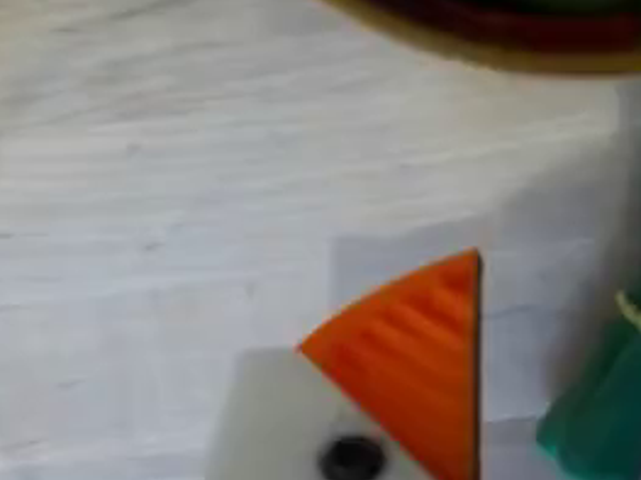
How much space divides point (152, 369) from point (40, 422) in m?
0.038

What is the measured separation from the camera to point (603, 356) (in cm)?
20.3

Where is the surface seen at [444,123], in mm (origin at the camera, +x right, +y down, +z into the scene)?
(31, -30, 222)

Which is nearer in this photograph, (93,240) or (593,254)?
(593,254)

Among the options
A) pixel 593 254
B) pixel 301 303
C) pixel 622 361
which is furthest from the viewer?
pixel 301 303

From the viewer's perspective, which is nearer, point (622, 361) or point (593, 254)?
point (622, 361)

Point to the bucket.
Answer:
(430, 6)

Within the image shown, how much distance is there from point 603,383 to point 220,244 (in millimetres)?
106

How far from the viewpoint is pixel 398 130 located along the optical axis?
0.741 ft

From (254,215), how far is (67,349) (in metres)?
0.066

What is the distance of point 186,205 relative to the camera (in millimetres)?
244

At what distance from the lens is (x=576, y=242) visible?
21.7 cm

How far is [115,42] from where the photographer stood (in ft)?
0.798

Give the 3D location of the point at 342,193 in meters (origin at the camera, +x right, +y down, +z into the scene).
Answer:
(0.006, -0.012, 0.232)

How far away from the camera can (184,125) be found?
241 mm

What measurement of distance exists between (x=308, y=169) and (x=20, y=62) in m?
0.082

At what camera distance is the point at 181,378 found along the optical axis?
0.252 metres

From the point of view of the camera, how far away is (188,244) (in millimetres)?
245
